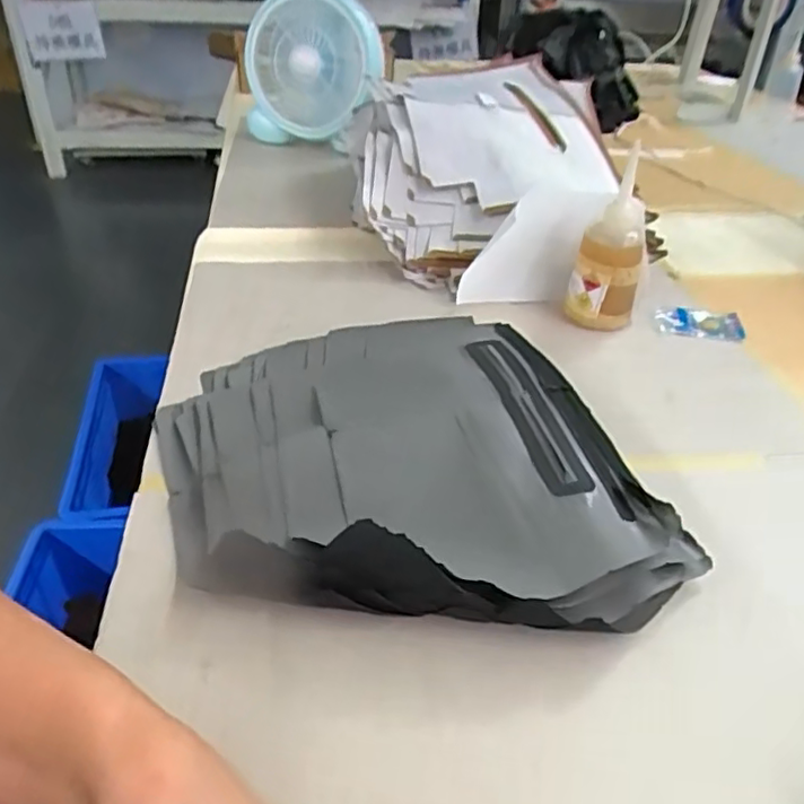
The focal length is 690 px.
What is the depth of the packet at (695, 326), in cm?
69.7
